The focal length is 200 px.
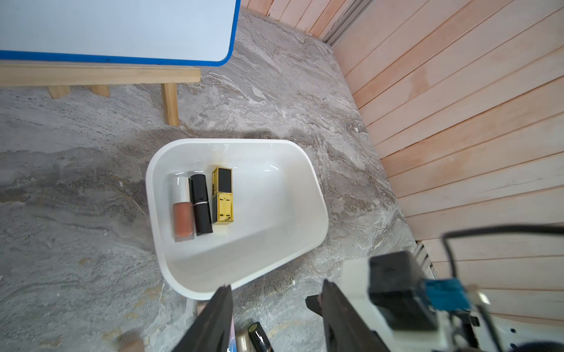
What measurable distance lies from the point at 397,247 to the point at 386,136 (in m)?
0.324

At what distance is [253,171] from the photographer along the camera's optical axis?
0.338 m

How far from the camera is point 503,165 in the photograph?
47.0 cm

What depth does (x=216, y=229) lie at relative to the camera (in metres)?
0.275

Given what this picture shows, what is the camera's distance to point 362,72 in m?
0.659

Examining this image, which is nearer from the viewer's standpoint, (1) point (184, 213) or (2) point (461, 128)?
(1) point (184, 213)

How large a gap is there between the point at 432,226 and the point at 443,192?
0.337 ft

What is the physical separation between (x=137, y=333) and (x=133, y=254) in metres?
0.073

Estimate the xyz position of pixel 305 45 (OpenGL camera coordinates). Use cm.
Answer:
(8.7, 37.9, -59.2)

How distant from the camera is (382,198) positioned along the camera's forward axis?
1.835 feet

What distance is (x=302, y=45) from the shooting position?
0.576m

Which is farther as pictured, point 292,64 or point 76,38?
point 292,64

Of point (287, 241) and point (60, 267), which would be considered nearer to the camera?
point (60, 267)

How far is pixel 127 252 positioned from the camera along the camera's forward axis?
21.4cm

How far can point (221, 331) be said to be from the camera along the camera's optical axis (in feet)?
0.246

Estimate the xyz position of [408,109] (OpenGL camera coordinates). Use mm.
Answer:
(391, 196, -586)

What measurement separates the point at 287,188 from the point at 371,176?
1.049 feet

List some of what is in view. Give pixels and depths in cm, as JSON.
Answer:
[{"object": "storage box", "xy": [268, 219], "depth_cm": 32.5}, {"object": "coral gloss", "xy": [182, 210], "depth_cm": 23.7}]
